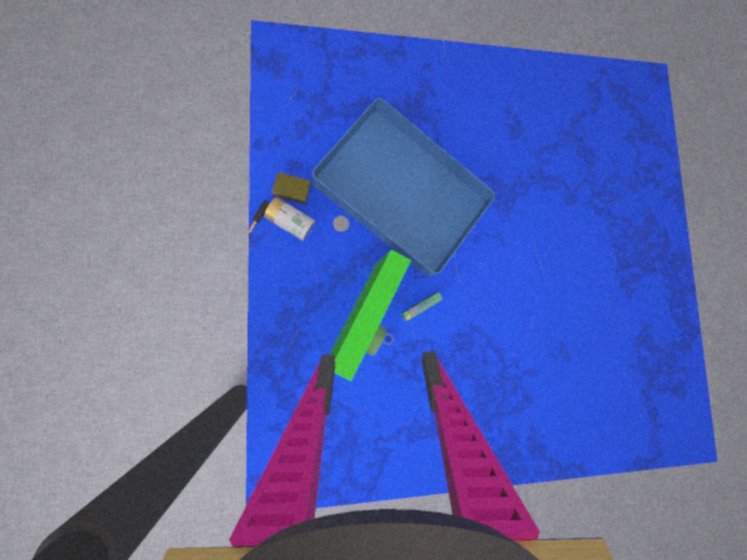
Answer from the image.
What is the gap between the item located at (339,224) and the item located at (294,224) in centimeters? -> About 2.7 centimeters.
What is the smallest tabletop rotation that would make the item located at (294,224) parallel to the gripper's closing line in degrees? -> About 32°.
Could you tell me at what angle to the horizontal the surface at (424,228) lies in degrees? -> About 0°.
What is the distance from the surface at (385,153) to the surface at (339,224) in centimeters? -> About 13.5 centimeters.
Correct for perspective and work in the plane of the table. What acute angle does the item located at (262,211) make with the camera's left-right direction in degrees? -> About 64°.
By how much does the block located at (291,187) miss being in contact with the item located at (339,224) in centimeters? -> About 4.5 centimeters.
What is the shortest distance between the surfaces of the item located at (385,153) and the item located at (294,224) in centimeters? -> About 4.3 centimeters.
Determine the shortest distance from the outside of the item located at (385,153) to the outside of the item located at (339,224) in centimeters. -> About 0.7 centimeters.
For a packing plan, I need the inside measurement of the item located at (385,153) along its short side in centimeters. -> About 15.5 centimeters.
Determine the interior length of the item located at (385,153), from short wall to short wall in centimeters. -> About 22.4 centimeters.
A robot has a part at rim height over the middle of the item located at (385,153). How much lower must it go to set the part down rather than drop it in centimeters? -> About 3.1 centimeters.
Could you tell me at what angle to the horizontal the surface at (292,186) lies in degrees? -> About 0°.
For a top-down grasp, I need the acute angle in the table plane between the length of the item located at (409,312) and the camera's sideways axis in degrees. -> About 30°.
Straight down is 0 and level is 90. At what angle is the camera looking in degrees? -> About 11°.
